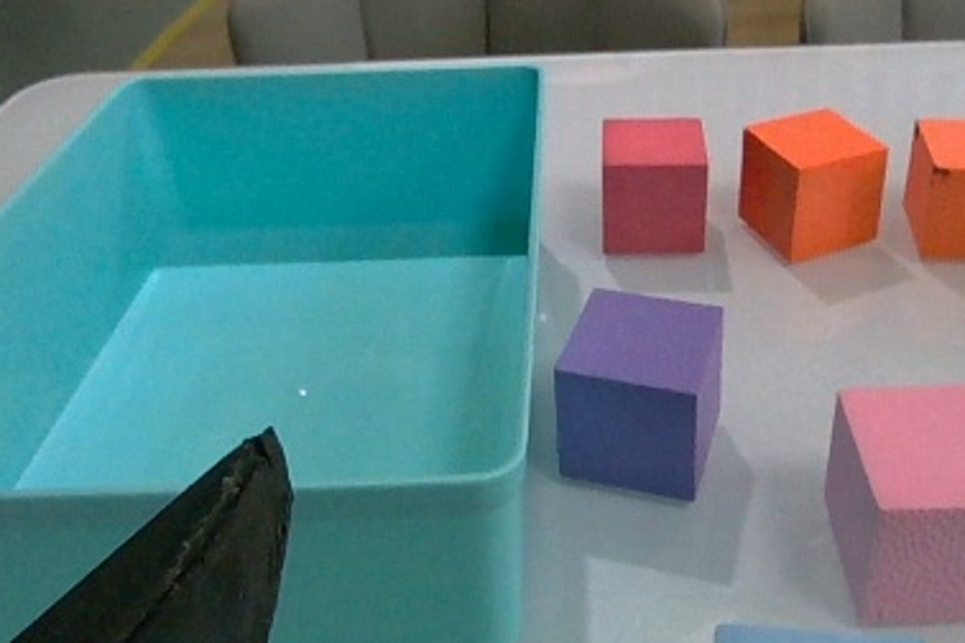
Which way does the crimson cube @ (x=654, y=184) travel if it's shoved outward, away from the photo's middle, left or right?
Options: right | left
right
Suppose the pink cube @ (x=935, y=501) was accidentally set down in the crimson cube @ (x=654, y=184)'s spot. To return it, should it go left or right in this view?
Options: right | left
right
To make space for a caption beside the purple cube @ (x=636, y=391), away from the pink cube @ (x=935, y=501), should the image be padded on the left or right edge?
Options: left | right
left
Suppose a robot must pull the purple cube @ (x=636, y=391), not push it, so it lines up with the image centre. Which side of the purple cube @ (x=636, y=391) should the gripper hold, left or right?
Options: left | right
left
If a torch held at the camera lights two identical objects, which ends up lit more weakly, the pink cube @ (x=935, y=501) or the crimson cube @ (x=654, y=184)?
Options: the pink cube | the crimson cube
the crimson cube
